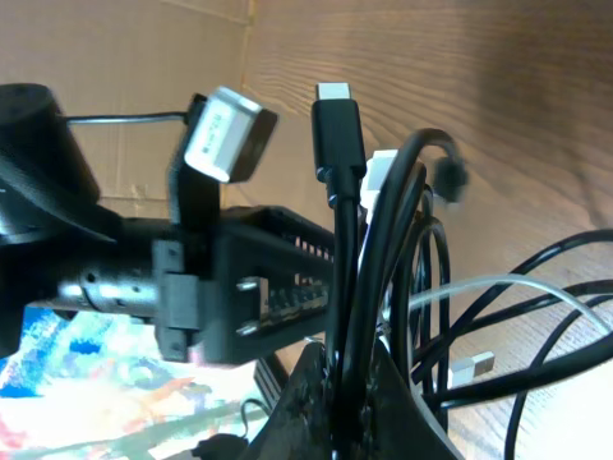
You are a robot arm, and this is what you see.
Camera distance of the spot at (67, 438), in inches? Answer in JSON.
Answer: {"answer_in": 41.6}
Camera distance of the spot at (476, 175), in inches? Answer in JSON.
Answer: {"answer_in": 13.2}
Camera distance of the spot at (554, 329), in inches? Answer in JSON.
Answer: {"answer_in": 10.8}
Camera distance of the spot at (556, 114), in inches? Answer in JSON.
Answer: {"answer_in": 10.8}
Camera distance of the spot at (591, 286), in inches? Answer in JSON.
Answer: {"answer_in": 9.5}
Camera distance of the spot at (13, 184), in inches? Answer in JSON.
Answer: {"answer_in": 7.5}
